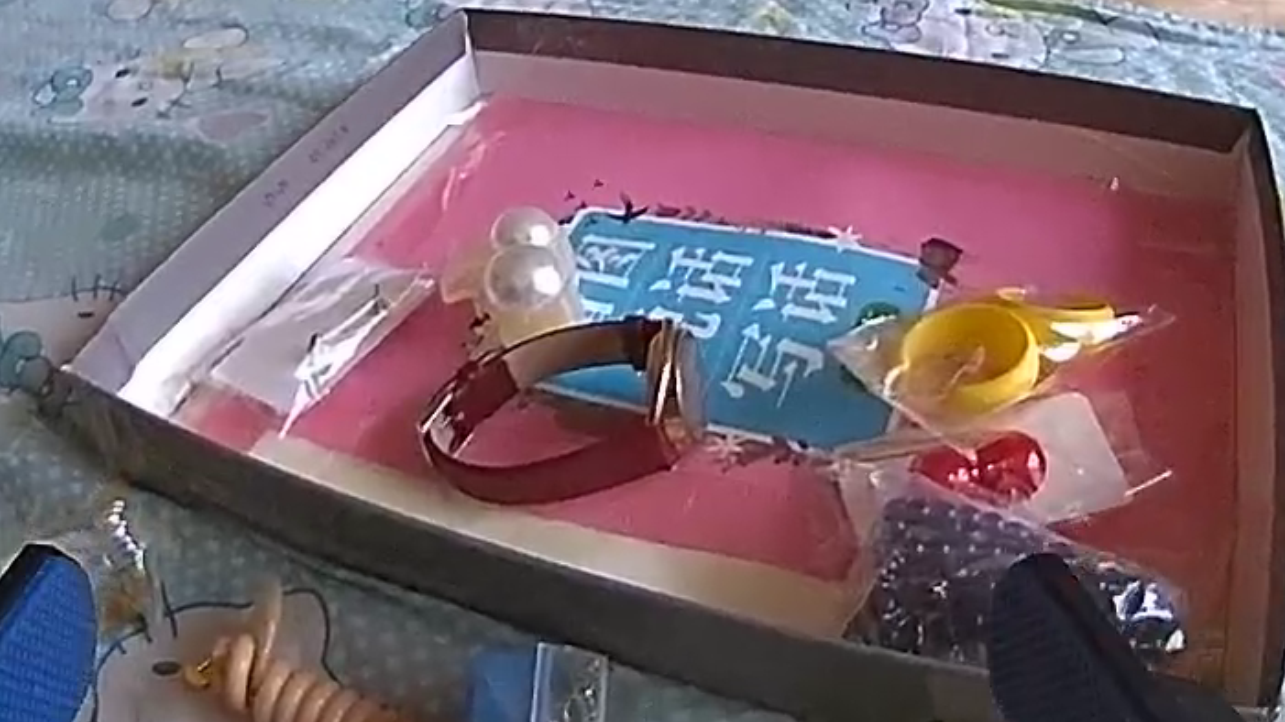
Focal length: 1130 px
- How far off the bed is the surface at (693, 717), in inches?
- It's 0.0 in up.
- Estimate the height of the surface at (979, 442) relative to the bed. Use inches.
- It's 1.1 in up.
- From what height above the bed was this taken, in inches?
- The camera is at 8.8 in.
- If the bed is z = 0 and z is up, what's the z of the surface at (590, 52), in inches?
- It's 1.0 in up.
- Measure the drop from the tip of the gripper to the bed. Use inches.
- The drop is 4.6 in.
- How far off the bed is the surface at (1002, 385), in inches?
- It's 1.3 in up.
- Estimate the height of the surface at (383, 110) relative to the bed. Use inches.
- Its height is 1.1 in.
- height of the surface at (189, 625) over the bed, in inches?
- It's 0.0 in up.
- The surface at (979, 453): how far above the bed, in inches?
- It's 1.0 in up.
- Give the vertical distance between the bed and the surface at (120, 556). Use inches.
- Its height is 0.7 in.
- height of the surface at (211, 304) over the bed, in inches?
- It's 0.8 in up.
